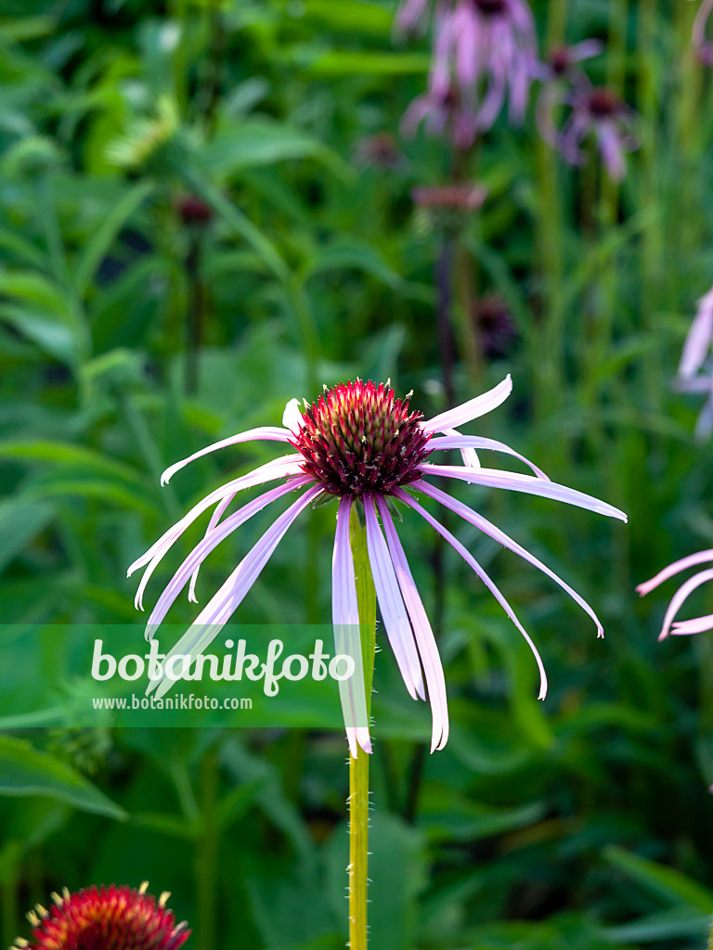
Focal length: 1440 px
**Question:** what is distance of the pale purple coneflower at (x=371, y=479) to the camera
**Answer:** 29.3 centimetres

**Question:** what is distance of the spiky flower cone at (x=360, y=440) to the camera
**Answer:** 29.9 centimetres

**Question:** what is distance of the drooping pink petal at (x=419, y=631) to the camera
**Answer:** 26.7 centimetres

**Question:** what is distance of pixel (x=82, y=737) to the camera
**Answer:** 34.5 centimetres

